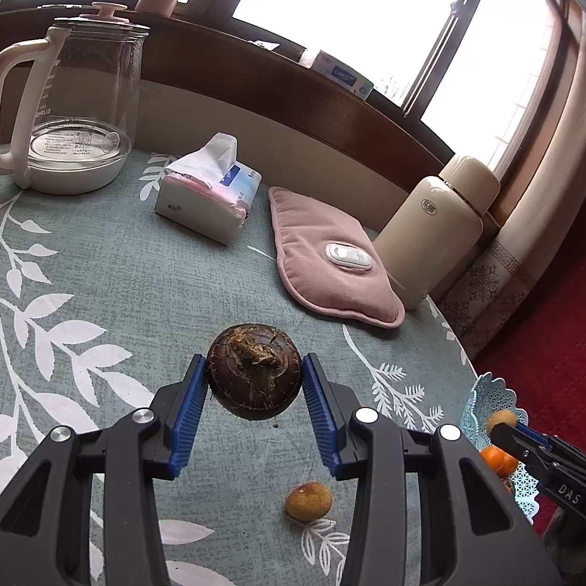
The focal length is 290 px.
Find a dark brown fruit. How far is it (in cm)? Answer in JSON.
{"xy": [253, 368], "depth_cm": 10.7}
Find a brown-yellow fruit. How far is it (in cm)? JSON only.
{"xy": [310, 500], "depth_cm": 12.9}
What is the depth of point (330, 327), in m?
0.273
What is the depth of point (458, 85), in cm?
49.6
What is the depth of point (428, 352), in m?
0.331
